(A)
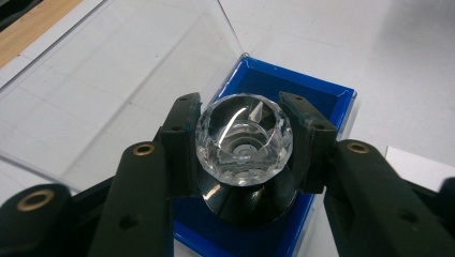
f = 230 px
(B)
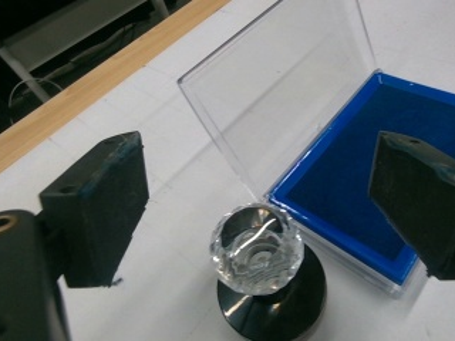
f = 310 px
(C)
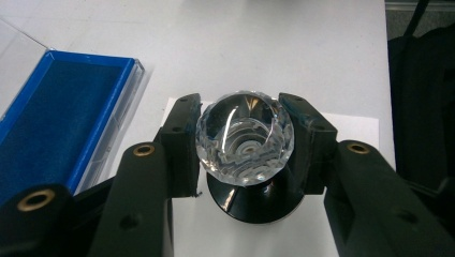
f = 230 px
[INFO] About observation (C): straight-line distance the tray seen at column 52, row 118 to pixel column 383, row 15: 27.0 cm
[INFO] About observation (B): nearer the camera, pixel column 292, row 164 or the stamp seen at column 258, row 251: the stamp seen at column 258, row 251
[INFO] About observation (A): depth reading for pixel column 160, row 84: 19.7 cm
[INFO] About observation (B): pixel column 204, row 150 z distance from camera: 24.0 cm
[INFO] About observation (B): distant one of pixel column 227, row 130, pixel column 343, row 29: pixel column 343, row 29
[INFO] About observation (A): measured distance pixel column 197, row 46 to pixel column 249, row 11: 6.6 cm
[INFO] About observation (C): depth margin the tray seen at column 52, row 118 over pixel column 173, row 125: 8.6 cm
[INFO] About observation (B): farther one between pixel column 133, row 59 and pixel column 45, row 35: pixel column 45, row 35
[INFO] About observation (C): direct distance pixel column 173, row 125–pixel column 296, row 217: 9.6 cm
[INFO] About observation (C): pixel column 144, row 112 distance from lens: 17.9 cm
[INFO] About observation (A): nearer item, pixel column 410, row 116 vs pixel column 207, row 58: pixel column 410, row 116
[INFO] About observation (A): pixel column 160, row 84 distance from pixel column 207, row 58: 4.7 cm
